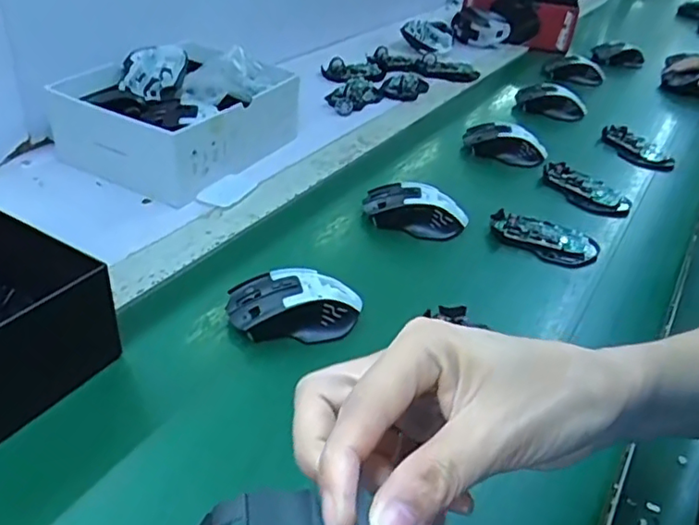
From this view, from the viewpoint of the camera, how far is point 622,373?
0.231 meters

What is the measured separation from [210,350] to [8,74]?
423 mm

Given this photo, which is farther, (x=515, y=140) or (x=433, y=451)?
(x=515, y=140)

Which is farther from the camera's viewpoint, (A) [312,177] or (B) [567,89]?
(B) [567,89]

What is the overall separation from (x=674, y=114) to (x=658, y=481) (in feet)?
2.511

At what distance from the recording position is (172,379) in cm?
48.0

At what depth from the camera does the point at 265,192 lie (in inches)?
28.11

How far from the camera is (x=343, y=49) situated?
108.2 cm

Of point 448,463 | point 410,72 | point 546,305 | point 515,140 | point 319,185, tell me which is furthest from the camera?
point 410,72

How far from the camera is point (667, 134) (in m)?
0.912

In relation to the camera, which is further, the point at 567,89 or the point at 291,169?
the point at 567,89

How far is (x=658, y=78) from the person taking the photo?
44.99 inches

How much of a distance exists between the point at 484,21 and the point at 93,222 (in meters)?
0.970

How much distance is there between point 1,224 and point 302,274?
0.242m

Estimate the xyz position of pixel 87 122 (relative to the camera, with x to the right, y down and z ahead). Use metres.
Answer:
(-0.286, -0.153, 0.670)

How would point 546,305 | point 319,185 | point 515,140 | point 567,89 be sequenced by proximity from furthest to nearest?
point 567,89 > point 515,140 > point 319,185 > point 546,305

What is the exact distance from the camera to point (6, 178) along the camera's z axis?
0.686 m

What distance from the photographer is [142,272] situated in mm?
571

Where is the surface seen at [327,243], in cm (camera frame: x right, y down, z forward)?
(-2.3, -2.0, 66.0)

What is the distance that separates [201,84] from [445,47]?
62.4cm

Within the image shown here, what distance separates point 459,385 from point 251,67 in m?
0.668

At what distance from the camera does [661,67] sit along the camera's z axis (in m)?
1.221

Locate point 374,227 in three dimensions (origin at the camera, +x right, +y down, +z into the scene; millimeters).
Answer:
(27, -38, 668)
